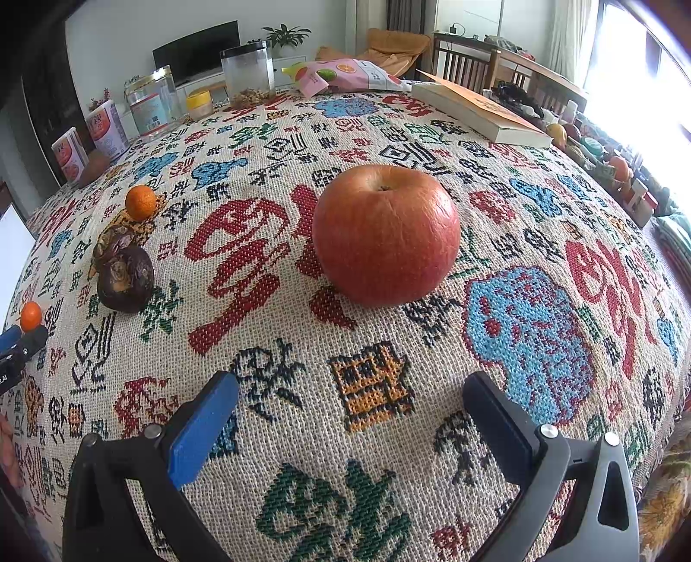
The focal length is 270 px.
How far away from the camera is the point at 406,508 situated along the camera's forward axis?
8.0 centimetres

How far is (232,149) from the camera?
0.235 metres

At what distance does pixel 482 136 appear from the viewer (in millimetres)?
262

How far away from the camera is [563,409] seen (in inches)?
3.76

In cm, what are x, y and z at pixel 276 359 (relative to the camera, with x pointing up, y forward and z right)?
(-2.8, 11.6, -3.3)

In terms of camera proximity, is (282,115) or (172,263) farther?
(282,115)

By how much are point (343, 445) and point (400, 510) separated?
3.8 centimetres

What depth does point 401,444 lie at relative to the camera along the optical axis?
0.095 meters

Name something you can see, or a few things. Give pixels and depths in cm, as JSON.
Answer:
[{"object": "book", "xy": [480, 113], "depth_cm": 25.0}, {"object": "dark fruits", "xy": [125, 271], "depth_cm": 11.5}, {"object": "apple", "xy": [385, 234], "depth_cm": 9.1}, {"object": "snack bag", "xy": [346, 75], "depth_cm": 31.1}]

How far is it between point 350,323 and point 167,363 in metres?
0.098

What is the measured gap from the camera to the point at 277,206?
0.174m

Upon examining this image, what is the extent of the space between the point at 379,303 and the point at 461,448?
2.89 inches

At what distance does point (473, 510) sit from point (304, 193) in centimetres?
21.4

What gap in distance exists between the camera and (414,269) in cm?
9.7

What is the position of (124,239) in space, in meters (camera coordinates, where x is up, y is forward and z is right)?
(0.044, 0.144, -0.171)

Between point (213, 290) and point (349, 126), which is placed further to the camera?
point (349, 126)

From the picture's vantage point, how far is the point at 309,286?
0.448ft

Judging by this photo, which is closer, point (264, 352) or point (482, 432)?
point (482, 432)
